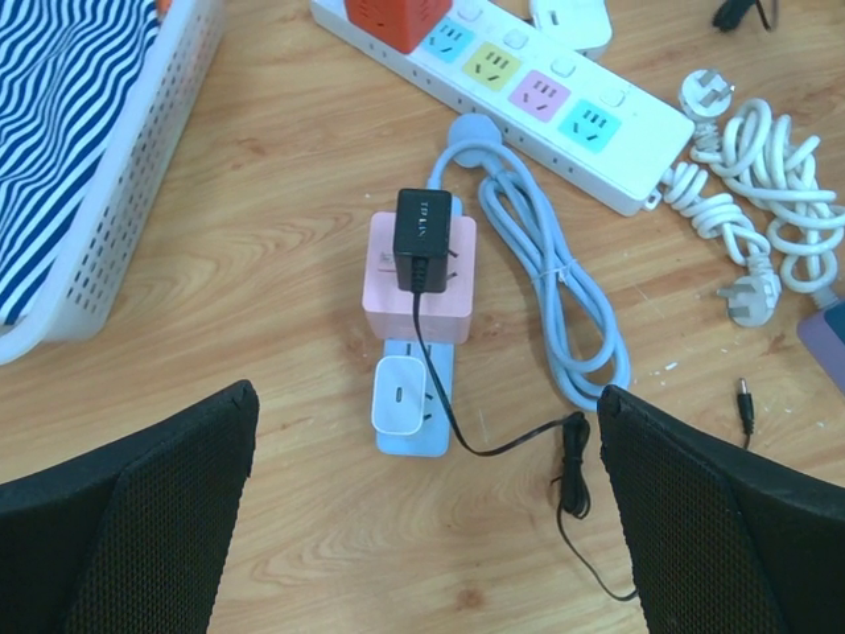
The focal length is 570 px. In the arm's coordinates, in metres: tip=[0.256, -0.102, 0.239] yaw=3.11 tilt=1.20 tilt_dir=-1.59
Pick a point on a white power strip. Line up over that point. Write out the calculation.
White power strip: at (582, 122)
Where the gripper would land: (437, 467)
Offset right in the image ≈ 0.099 m
Offset up in the image ≈ 0.233 m
Image right, in the arm's axes = (cos(yaw), sin(yaw)) = (cos(3.11), sin(3.11)) = (-1.000, 0.032)
Image up, in the arm's axes = (-sin(yaw), cos(yaw)) = (-0.032, -1.000)
Move = offset right × image right + offset up × image up = 0.099 × (-1.000, 0.032) + 0.233 × (-0.032, -1.000) = (-0.106, -0.230) m
Target = tip + move = (0.256, -0.102) + (-0.106, -0.230) = (0.150, -0.332) m
Length of the move = √((-0.106)² + (-0.230)²) = 0.253 m
Lined up before the move (within 0.02 m)? 0.253 ≥ 0.02, so no
